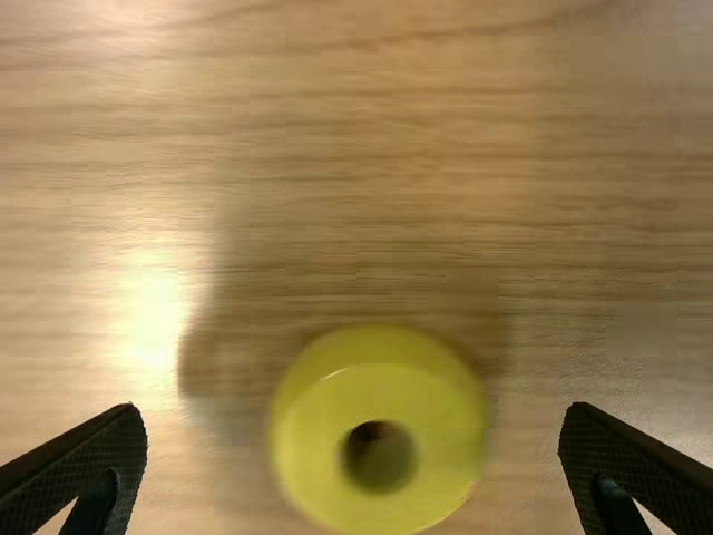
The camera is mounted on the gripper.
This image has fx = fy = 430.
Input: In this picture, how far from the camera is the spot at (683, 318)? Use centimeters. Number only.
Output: 10.4
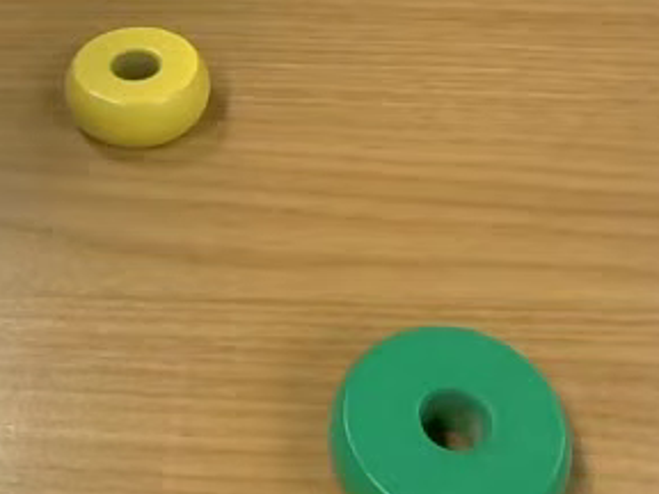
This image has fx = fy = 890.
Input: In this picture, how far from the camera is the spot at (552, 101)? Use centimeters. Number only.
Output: 32.7
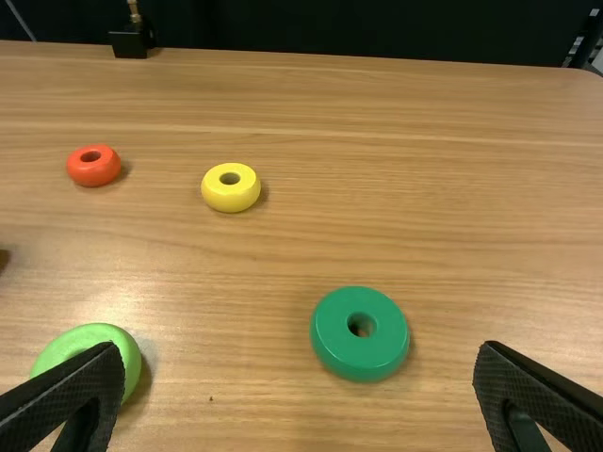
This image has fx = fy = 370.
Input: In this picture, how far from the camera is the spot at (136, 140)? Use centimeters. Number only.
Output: 37.0
